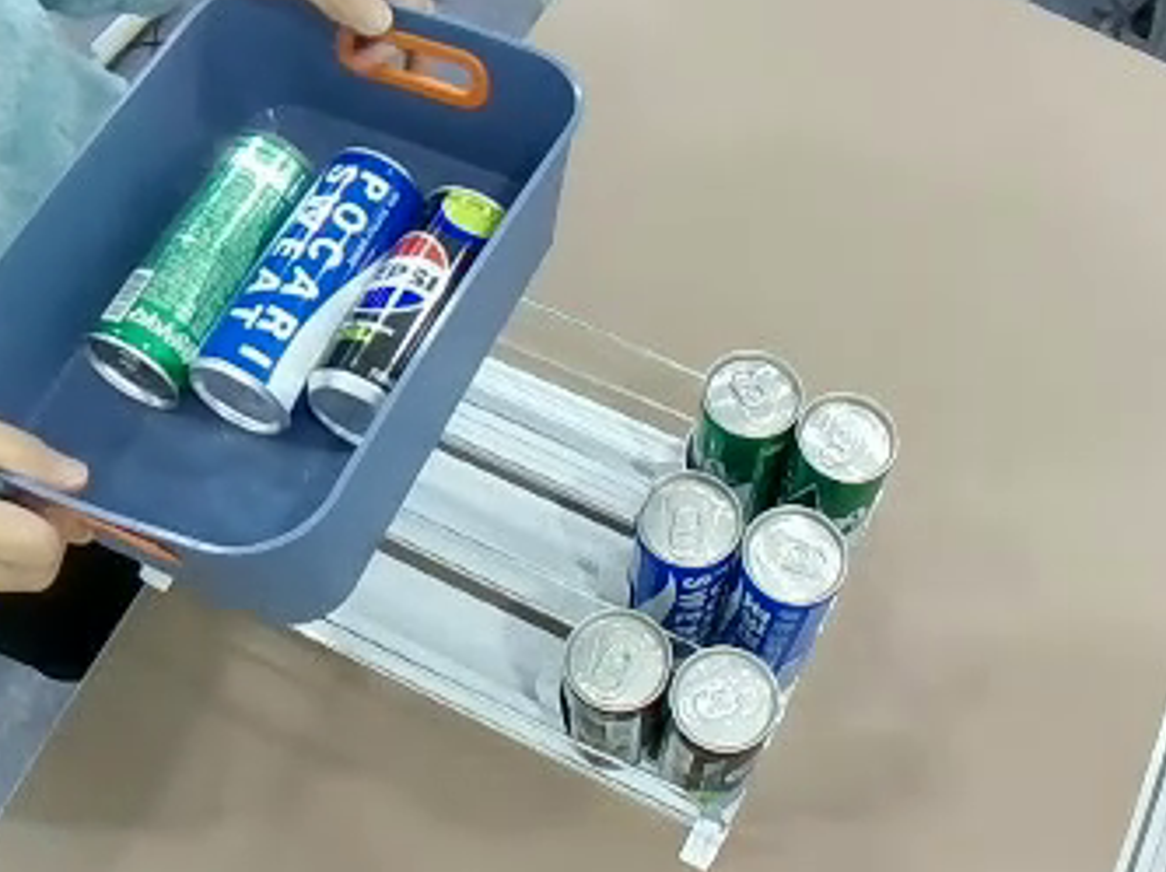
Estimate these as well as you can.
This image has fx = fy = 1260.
To get the dark can at (404,292) more centred, should the arm rotate the camera a bit left? Return JSON.
Answer: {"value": "yes"}
If this photo were printed on thin paper, held up to a light and viewed from the back, on which side would the blue can at (274,334) be: left or right? Return JSON.
Answer: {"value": "right"}
